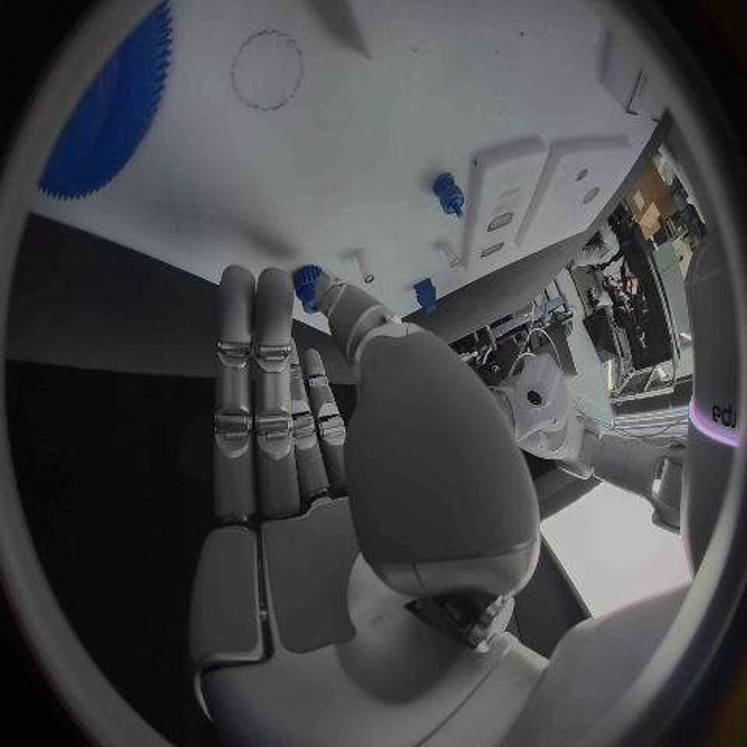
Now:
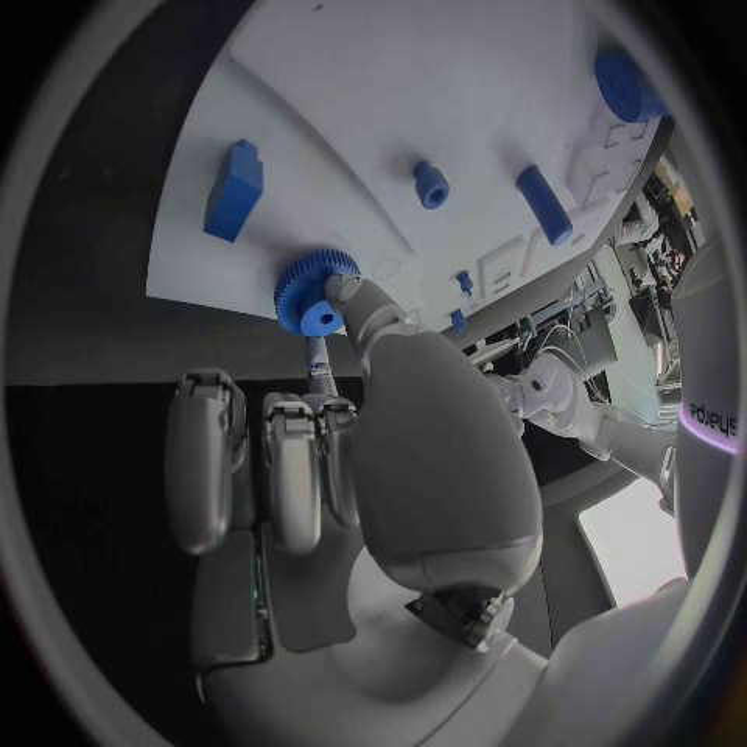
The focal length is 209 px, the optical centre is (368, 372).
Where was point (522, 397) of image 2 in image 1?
[510, 415]
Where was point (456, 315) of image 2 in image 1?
[424, 287]
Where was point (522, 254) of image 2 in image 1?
[531, 188]
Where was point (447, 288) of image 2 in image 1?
[416, 215]
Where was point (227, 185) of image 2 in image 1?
moved
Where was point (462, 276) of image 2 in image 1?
[447, 184]
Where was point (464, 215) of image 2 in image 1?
out of view
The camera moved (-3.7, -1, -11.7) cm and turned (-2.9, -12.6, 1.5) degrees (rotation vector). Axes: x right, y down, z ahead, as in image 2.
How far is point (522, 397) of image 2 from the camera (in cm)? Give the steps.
In image 1: (510, 415)
Lens distortion: too large to triangulate
Estimated depth ~ 30.8 cm
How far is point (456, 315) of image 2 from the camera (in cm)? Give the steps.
In image 1: (424, 287)
Lens distortion: too large to triangulate
Estimated depth ~ 29.1 cm
